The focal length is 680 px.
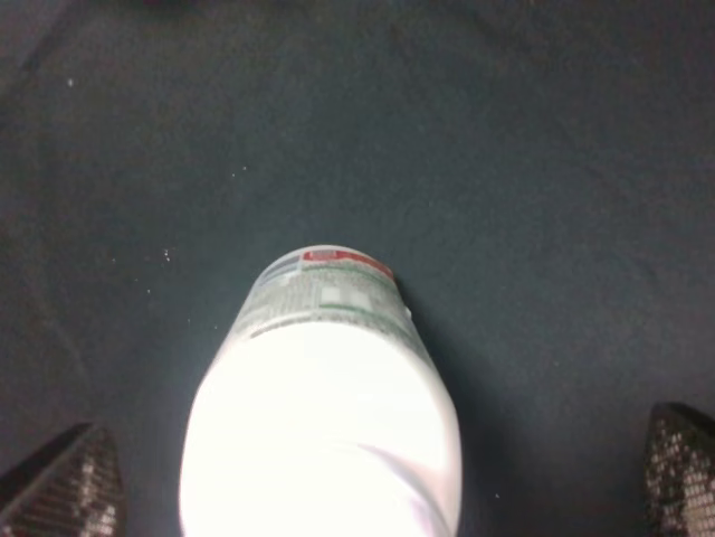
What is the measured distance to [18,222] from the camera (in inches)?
8.82

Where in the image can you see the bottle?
[325,415]

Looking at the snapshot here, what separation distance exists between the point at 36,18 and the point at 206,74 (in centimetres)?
5.4

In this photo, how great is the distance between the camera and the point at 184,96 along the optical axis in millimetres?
222

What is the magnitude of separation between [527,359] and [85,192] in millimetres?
163

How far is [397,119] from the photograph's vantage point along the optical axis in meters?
0.229

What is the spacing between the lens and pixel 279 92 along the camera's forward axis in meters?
0.224

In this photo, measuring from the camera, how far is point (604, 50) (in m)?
0.232

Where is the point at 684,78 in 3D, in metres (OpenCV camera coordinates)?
(0.111, -0.065, 0.236)

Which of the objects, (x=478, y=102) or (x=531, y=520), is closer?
(x=478, y=102)

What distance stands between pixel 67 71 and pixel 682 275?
0.724 feet

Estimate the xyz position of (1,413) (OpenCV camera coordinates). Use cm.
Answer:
(-12.2, 4.9, 23.5)

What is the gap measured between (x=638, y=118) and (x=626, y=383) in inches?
3.76

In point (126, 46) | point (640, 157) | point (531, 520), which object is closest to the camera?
point (126, 46)

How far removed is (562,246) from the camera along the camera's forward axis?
0.242 m

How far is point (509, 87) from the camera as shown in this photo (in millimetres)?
231

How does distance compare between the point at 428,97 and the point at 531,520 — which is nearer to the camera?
the point at 428,97

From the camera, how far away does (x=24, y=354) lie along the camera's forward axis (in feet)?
0.761
